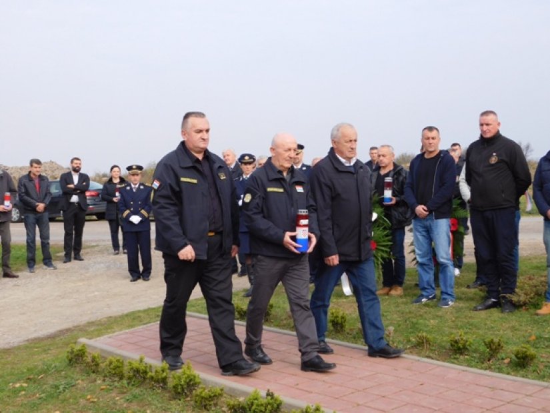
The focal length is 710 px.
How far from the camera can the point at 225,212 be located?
631 cm

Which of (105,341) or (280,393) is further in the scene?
(105,341)

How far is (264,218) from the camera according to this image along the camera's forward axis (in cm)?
638

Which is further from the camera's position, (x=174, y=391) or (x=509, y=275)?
(x=509, y=275)

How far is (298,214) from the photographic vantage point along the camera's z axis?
245 inches

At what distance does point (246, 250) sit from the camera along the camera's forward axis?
9.98 meters

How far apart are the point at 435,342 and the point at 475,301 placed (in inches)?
87.7

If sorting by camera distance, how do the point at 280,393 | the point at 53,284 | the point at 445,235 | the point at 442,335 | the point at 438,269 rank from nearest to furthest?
the point at 280,393 → the point at 442,335 → the point at 445,235 → the point at 438,269 → the point at 53,284

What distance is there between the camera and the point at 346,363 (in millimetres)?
6582

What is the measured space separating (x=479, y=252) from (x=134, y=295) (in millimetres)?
5642

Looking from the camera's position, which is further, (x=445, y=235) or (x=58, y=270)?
(x=58, y=270)

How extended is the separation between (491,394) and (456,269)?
606 cm

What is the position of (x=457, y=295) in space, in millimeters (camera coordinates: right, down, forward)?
(2436, 1196, 9547)

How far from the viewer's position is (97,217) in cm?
2895

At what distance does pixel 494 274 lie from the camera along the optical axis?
862 centimetres

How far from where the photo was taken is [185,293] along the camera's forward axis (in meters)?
6.30

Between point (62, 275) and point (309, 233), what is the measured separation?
8.87m

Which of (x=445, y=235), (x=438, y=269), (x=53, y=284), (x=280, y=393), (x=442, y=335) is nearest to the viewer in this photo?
(x=280, y=393)

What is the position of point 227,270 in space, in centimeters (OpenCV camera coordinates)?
(-43, 58, 644)

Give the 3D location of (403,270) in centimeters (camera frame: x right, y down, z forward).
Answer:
(180, 90, 998)

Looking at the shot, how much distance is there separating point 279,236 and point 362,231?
96 cm

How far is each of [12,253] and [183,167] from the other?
12505 mm

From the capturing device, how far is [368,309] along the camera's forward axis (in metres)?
6.76
